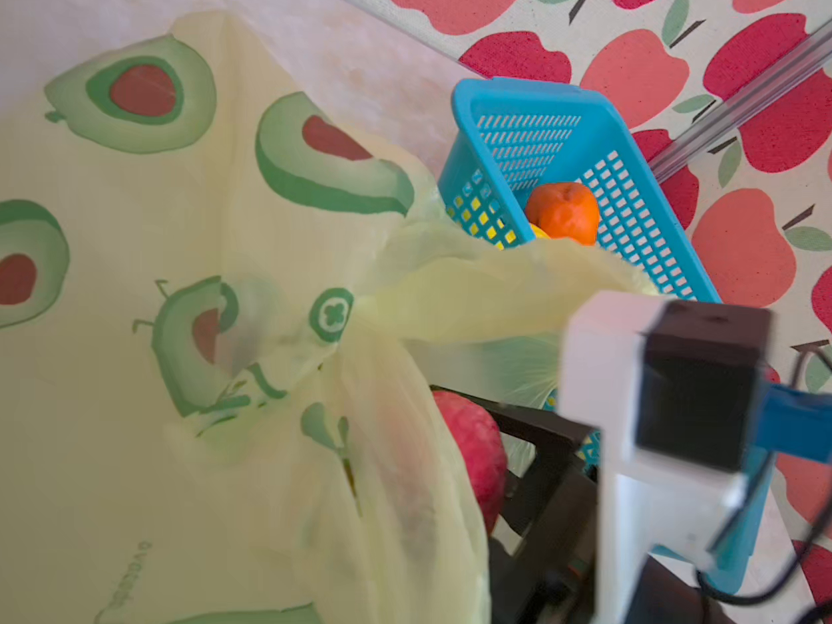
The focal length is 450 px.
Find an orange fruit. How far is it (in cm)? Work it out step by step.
Pixel: (561, 208)
Endpoints: (527, 200), (600, 219)
Span in the image = √((600 − 527)² + (219 − 200)²) = 75 px
True span ≈ 6.6 cm
Depth = focal length × true span ÷ span in the image = 450 × 6.6 ÷ 75 = 39.6 cm
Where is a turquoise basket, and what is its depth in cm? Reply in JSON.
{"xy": [538, 133], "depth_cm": 38.0}
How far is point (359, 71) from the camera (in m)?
0.39
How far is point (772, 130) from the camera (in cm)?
69.3
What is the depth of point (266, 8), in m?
0.35
